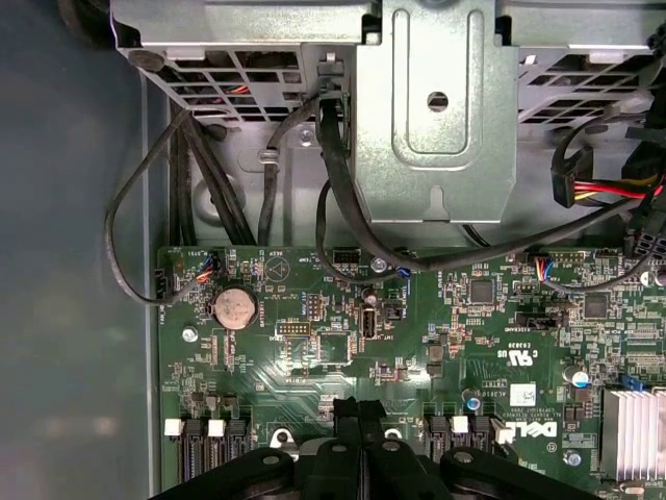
Say which is more distant from the camera: the metal drive cage at column 437, row 116 or the finned heatsink at column 635, row 431.
A) the finned heatsink B) the metal drive cage
A

which is nearer, pixel column 637, row 132 or pixel column 297, row 141
A) pixel column 637, row 132 B) pixel column 297, row 141
A

From the camera, how far is pixel column 293, row 259?
A) 128 millimeters B) 205 millimeters C) 329 millimeters
B

